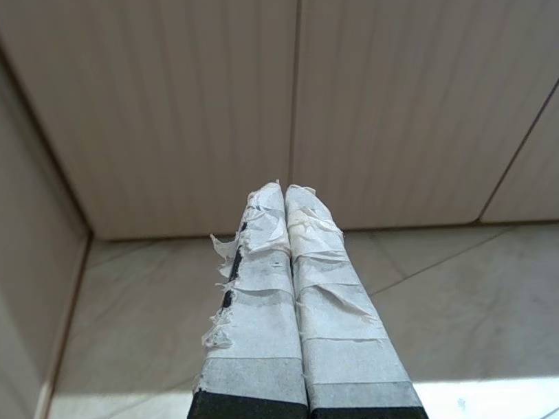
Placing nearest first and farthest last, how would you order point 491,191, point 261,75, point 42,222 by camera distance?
point 261,75 → point 42,222 → point 491,191

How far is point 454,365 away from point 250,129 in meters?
0.574

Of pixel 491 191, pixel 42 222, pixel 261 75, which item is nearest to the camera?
pixel 261 75

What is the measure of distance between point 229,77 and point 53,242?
48.0cm

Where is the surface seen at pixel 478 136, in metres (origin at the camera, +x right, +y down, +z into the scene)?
(0.349, -0.128, 0.814)

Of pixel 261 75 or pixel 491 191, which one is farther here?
pixel 491 191

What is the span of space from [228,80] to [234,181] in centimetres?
22.2

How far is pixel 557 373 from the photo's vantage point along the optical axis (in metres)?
0.833

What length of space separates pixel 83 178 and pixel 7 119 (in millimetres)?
172

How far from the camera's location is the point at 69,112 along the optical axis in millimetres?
707

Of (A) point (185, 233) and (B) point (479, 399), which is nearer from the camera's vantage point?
(B) point (479, 399)

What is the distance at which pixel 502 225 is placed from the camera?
3.487 feet

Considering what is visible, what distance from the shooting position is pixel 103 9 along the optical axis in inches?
23.09

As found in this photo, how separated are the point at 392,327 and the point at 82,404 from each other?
23.76 inches

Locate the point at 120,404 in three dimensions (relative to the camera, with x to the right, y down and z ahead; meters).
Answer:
(-0.287, 0.354, 0.769)

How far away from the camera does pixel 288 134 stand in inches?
30.52

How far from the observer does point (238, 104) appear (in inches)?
28.45

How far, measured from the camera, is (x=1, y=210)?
65.6 centimetres

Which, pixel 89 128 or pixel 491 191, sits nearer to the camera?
pixel 89 128

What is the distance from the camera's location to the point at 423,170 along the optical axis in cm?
87.2

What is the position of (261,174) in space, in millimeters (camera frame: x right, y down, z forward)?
(-35, -65, 846)

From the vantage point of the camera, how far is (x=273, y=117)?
2.444 ft

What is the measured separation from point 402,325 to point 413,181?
28.4cm
